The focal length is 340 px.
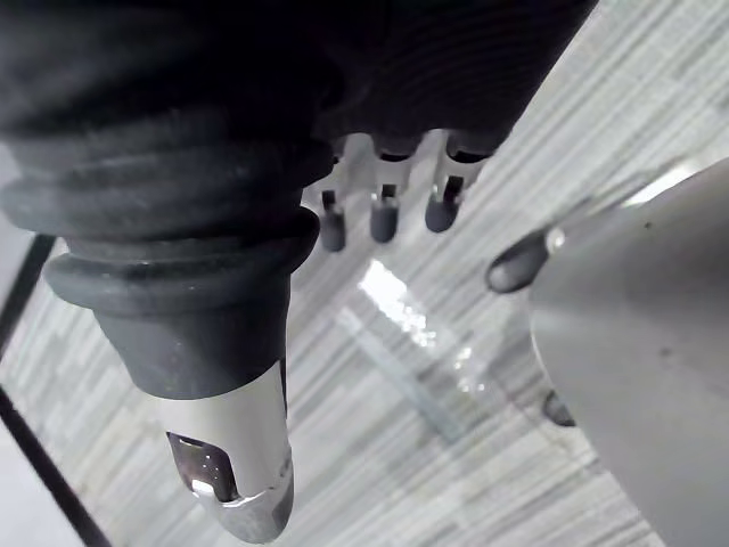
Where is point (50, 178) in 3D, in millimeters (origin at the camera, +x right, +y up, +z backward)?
(-42, 15, -46)

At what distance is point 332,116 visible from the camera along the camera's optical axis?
69 millimetres

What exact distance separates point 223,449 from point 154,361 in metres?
0.023

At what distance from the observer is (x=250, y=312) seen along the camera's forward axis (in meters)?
0.060

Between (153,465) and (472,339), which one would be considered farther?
(153,465)

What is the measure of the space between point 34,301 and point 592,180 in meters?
1.337

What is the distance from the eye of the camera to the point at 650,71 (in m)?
0.454

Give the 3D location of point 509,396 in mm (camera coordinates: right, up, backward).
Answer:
(248, -175, -560)

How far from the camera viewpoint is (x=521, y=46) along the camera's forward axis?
0.069 m

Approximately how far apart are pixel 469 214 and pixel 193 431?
0.548m

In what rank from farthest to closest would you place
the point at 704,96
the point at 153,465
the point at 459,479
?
the point at 153,465 > the point at 459,479 > the point at 704,96

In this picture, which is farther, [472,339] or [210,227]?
[472,339]

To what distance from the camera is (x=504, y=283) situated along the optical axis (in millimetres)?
542

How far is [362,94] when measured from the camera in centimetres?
7.1

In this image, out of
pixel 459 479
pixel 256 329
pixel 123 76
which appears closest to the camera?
pixel 123 76

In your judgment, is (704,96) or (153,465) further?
(153,465)

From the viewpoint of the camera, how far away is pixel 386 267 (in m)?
0.603

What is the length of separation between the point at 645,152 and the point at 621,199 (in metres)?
0.068

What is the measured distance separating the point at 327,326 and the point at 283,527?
1.851 feet

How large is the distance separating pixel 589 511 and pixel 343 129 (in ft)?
2.265

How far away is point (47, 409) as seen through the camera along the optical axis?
97.9 centimetres

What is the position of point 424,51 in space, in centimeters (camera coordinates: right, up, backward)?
(1.3, 4.6, -6.7)

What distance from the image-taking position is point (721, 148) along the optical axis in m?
0.436
